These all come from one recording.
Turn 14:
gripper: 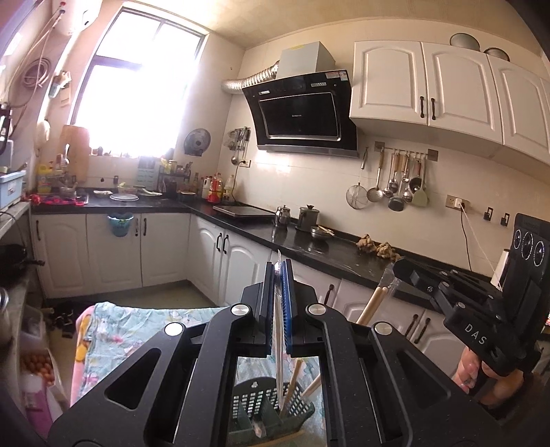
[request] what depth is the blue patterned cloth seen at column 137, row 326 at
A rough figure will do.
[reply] ~47 centimeters
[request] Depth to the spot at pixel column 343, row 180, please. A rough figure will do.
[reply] ~139 centimeters
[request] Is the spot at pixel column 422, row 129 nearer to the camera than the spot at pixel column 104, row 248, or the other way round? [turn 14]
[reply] the spot at pixel column 422, row 129
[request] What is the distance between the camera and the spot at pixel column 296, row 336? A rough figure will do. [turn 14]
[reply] ~7 centimeters
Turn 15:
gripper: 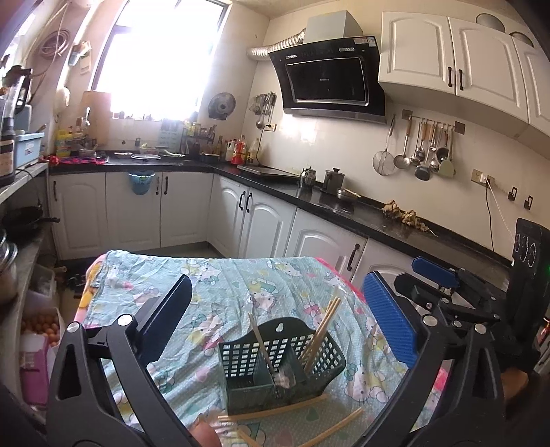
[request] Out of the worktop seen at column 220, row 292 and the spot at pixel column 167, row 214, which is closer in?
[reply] the worktop seen at column 220, row 292
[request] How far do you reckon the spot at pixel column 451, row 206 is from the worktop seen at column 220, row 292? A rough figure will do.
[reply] ~128 centimeters
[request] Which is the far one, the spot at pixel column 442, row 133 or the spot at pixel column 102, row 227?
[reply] the spot at pixel column 102, row 227
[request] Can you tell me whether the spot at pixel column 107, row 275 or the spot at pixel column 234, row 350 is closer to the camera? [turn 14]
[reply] the spot at pixel column 234, row 350
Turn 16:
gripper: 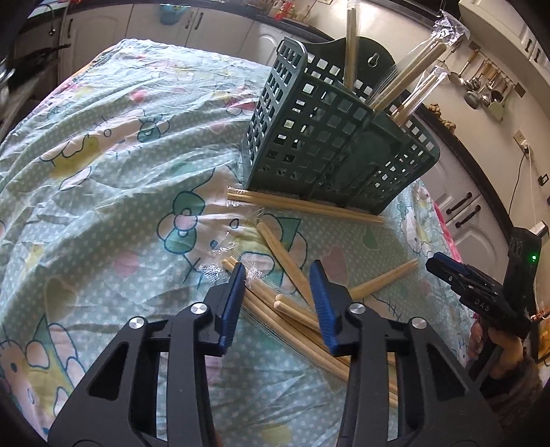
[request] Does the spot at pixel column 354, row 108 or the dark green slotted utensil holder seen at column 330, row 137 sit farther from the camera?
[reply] the dark green slotted utensil holder seen at column 330, row 137
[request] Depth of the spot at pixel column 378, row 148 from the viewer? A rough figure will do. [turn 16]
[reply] ~16 centimeters
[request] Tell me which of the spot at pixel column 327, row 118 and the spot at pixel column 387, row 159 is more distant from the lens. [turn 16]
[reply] the spot at pixel column 387, row 159
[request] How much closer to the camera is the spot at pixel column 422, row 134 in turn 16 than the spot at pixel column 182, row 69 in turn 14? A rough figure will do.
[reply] 149 centimeters
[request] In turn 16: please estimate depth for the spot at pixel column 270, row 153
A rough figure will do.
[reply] ~15 centimeters
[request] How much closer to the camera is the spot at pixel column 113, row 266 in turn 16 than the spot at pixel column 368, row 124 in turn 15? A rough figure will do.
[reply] 115 centimeters
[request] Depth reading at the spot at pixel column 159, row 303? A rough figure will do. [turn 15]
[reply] ~8 centimeters
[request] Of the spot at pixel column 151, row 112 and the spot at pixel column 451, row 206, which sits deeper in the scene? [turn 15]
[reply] the spot at pixel column 151, row 112
